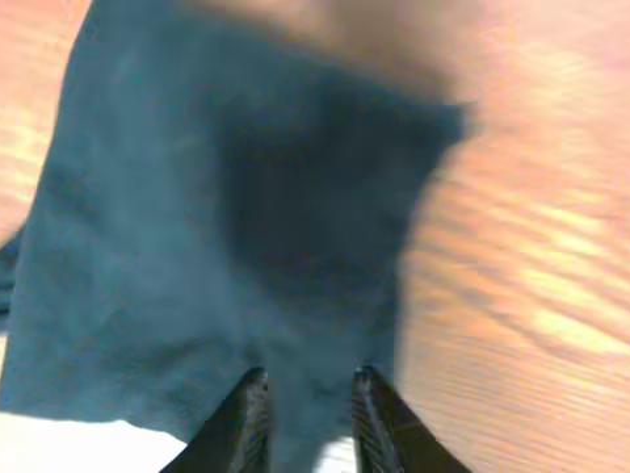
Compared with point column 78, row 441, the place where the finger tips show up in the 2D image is higher.
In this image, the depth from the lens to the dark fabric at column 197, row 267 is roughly 17.9 cm.
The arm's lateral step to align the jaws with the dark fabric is 4.8 cm to the left.
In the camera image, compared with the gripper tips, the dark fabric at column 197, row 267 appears higher.
